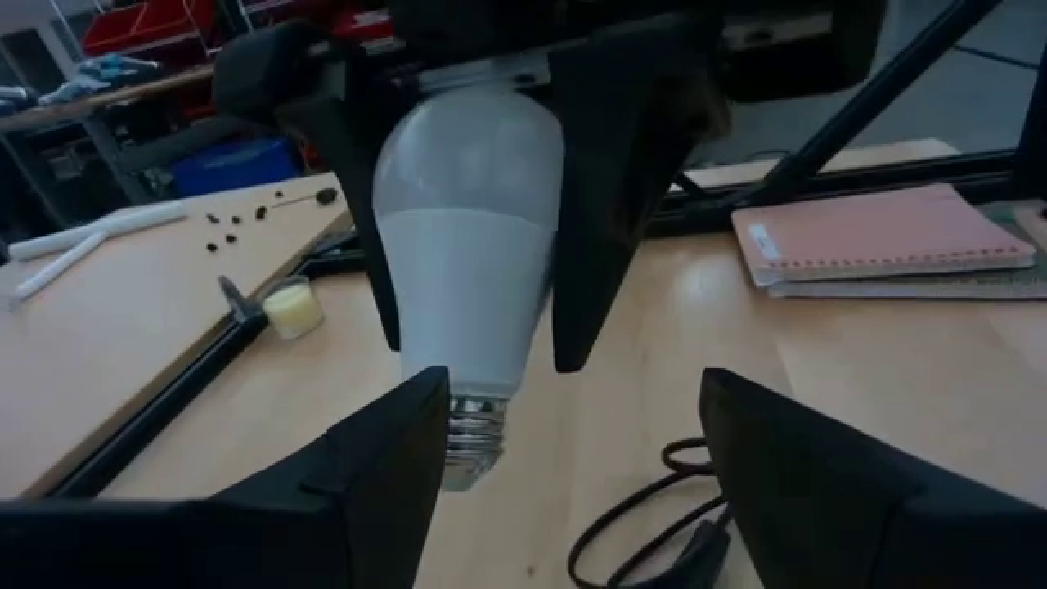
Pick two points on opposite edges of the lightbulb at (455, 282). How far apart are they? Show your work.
Real span: about 4.1 cm
Opposite edges: (391, 276), (547, 292)
Span in the image = sqrt((547 - 391)^2 + (292 - 276)^2) = 157 px
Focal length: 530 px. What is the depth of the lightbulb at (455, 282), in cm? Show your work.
Distance = focal length * real span / span in the image = 530 * 4.1 / 157 = 13.8 cm
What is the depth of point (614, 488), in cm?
29.3
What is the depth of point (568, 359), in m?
0.145
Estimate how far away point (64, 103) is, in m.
2.535
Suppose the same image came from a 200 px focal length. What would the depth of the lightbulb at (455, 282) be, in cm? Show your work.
Distance = focal length * real span / span in the image = 200 * 4.1 / 157 = 5.2 cm
